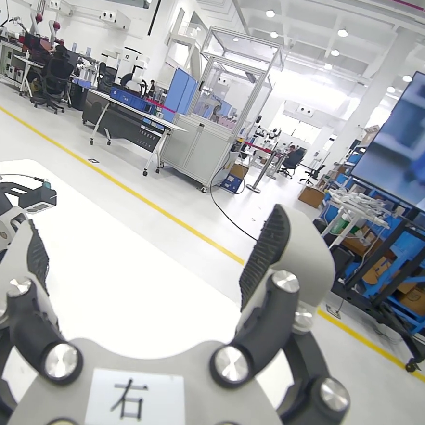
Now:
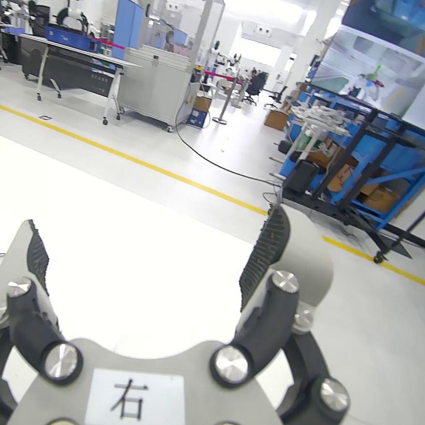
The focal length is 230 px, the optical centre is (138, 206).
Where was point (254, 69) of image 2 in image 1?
[292, 144]
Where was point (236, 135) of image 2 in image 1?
[268, 205]
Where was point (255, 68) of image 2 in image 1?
[293, 143]
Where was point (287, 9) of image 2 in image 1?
[331, 94]
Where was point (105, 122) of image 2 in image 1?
[145, 173]
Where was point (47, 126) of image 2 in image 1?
[93, 169]
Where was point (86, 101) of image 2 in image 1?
[132, 152]
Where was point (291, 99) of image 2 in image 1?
[329, 179]
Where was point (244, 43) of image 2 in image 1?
[285, 119]
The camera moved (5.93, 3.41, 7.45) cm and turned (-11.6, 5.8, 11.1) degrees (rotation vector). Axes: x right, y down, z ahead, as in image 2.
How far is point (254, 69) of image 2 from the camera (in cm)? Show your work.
In image 1: (292, 144)
Lens distortion: small
With the camera's turn undone = (292, 144) rotated by (11.6, -5.8, -11.1) degrees = (253, 68)
Shift in x = 253 - 254 = -1 px, too small to triangulate
Depth by eye ≈ 589.0 cm
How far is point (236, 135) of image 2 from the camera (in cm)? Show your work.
In image 1: (268, 205)
Lens distortion: small
With the camera's turn undone = (268, 205) rotated by (11.6, -5.8, -11.1) degrees = (235, 137)
Shift in y = 137 - 135 = 2 px, too small to triangulate
Depth by eye ≈ 409.4 cm
